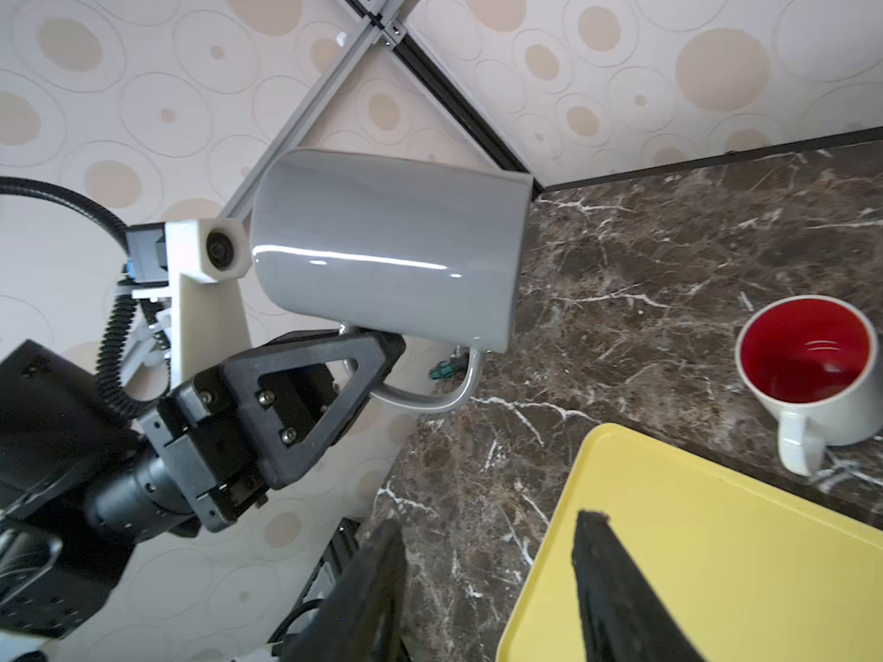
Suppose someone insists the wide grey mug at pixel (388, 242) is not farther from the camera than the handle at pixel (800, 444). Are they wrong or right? right
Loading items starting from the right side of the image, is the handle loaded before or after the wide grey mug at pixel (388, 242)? before
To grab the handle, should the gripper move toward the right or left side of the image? right
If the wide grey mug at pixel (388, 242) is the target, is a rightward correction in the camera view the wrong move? yes
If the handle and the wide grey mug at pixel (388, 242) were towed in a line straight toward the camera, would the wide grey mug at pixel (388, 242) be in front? yes
